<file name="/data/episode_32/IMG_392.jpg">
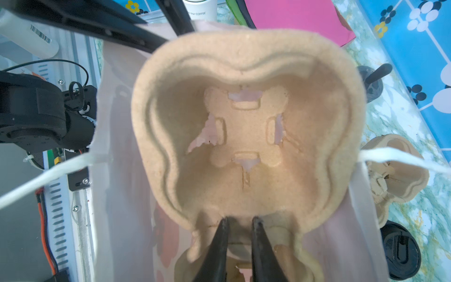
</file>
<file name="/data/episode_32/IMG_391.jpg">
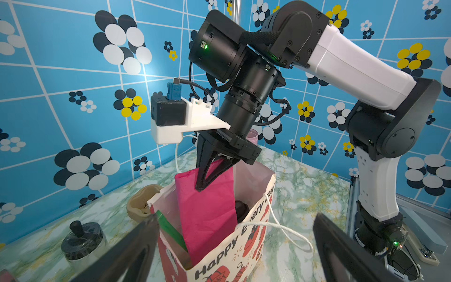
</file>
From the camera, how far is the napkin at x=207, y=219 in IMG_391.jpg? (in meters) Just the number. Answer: 0.267
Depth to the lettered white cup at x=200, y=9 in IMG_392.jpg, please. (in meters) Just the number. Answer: 0.295
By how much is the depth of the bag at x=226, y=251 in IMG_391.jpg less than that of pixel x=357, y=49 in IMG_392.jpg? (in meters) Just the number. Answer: 0.215
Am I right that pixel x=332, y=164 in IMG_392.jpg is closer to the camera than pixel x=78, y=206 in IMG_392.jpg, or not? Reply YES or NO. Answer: YES
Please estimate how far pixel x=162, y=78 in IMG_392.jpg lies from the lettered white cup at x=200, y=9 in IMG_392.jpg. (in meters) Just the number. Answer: 0.306
